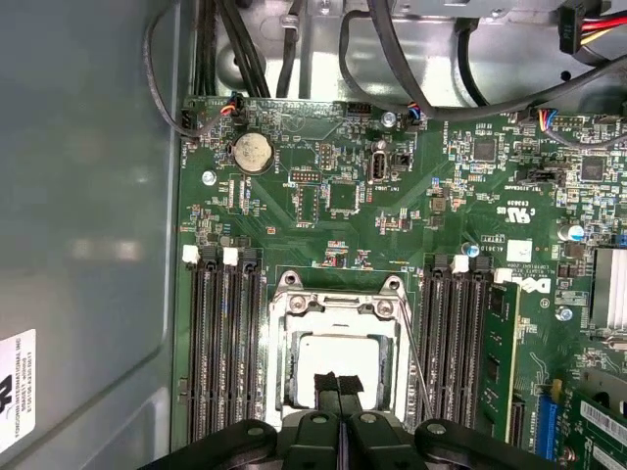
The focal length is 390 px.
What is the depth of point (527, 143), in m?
0.204
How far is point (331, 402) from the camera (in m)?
0.130
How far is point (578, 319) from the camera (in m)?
0.207
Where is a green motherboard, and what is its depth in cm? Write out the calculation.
Position in the image: (338, 195)
Edge pixels: (178, 273), (592, 283)
Span in pixels = sqrt((592 - 178)^2 + (283 - 273)^2) = 414 px
Real span: about 22.4 cm
Distance from the camera = focal length * real span / span in pixels = 390 * 22.4 / 414 = 21.1 cm
